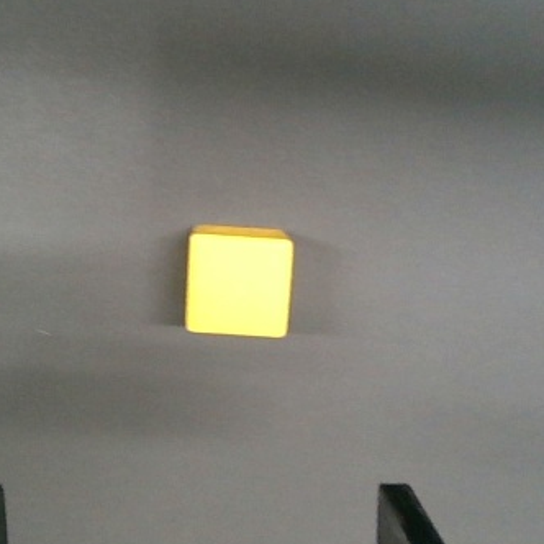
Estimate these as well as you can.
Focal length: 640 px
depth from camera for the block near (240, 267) The block near (240, 267) sits about 12 inches away.
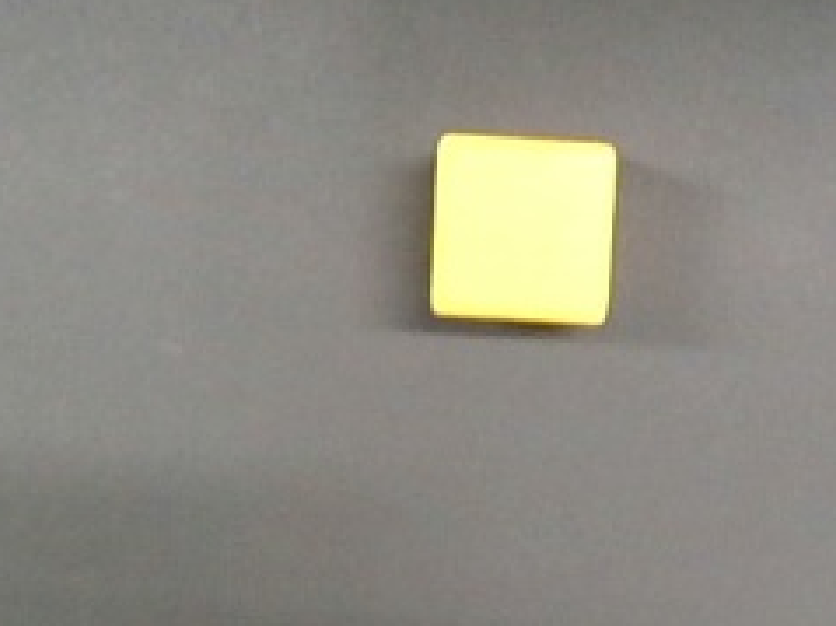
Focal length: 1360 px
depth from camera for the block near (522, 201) The block near (522, 201) sits about 15 inches away.
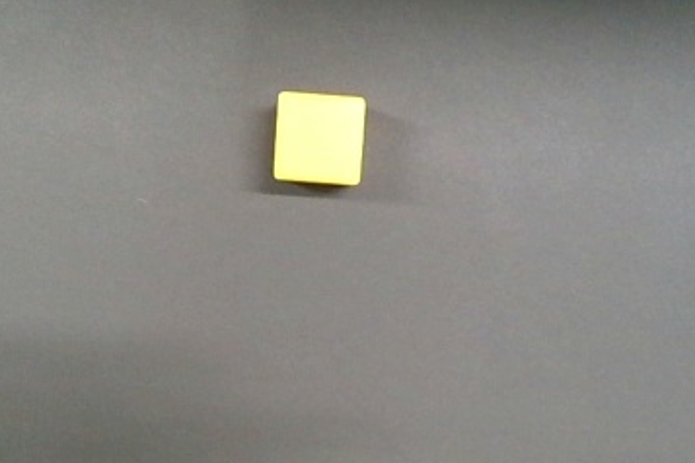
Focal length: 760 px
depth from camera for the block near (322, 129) The block near (322, 129) sits about 17 inches away.
